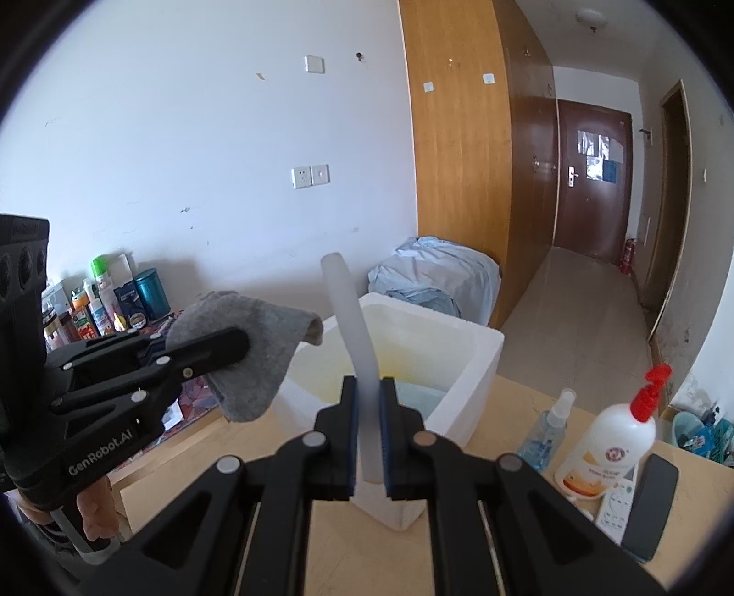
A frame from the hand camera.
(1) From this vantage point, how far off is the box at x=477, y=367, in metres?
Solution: 0.223 m
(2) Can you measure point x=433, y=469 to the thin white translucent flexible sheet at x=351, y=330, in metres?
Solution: 0.069 m
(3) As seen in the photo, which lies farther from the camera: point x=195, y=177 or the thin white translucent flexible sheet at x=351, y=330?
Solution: point x=195, y=177
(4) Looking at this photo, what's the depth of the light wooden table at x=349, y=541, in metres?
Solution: 0.227 m
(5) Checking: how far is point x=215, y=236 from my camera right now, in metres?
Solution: 0.855 m
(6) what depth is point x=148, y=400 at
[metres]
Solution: 0.077 m
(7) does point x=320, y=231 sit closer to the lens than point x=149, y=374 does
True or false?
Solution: false
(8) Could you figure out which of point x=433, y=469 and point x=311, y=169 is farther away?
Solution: point x=311, y=169
